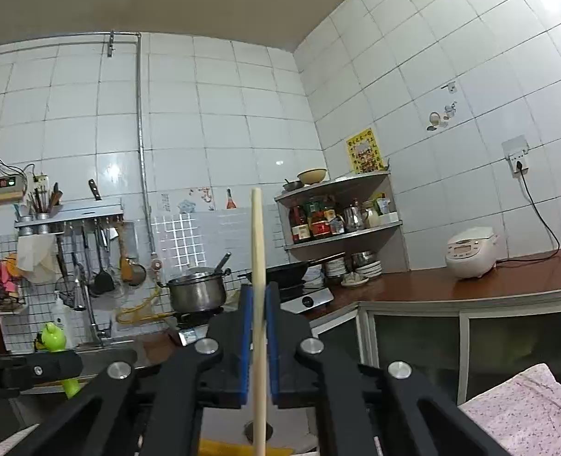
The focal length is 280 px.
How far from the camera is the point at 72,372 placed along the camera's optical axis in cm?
12.4

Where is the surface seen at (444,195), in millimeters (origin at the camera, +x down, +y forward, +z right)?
(-171, 1375, 912)

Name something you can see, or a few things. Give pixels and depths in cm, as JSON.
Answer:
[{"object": "frog handle", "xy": [54, 339], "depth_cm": 13.0}, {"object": "long pale wooden chopstick", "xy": [259, 283], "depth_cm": 12.4}]

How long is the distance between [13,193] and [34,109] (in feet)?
1.731

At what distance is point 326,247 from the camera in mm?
1844

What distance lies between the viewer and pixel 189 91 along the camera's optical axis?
1.615m

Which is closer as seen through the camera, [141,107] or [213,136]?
[141,107]

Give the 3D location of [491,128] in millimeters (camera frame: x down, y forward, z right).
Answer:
(-477, 1071, 1074)

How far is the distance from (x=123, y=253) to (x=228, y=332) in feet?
4.437

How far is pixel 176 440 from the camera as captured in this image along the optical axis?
0.143ft

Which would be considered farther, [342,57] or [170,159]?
[342,57]

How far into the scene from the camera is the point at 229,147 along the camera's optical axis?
1.705 meters

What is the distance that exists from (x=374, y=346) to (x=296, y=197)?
99.8cm

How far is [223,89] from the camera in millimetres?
1758

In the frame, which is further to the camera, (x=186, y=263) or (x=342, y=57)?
(x=342, y=57)

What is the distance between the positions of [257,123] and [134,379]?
1.952 metres

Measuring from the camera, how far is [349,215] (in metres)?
1.652

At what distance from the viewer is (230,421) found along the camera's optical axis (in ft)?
2.993
